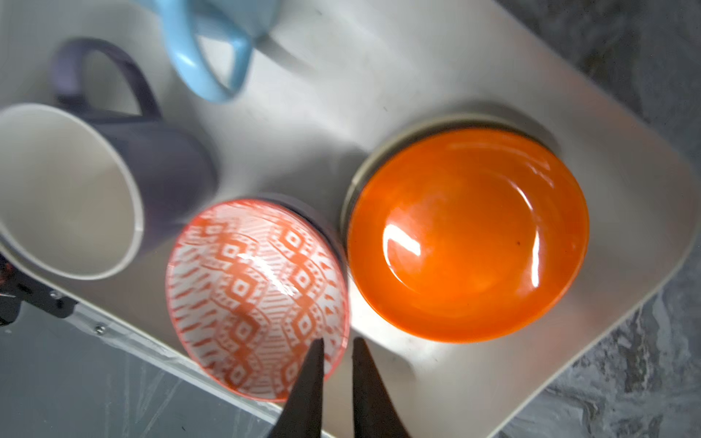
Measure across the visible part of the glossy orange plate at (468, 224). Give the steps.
Real span ≈ 14.7 cm
Edge pixels: (456, 130), (480, 340)
Apparent span = √((480 − 456)² + (340 − 130)²) = 211 px
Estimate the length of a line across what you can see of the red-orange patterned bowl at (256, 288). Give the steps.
Real span ≈ 11.8 cm
Edge pixels: (246, 198), (268, 401)
Apparent span = √((268 − 246)² + (401 − 198)²) = 204 px
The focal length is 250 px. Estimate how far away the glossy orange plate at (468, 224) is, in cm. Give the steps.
Distance = focal length × real span ÷ apparent span = 250 × 14.7 ÷ 211 = 17.4 cm
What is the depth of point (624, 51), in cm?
17.3
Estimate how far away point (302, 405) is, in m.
0.063
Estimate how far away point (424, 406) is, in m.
0.218
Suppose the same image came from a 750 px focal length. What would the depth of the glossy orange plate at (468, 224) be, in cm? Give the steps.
Distance = focal length × real span ÷ apparent span = 750 × 14.7 ÷ 211 = 52.3 cm
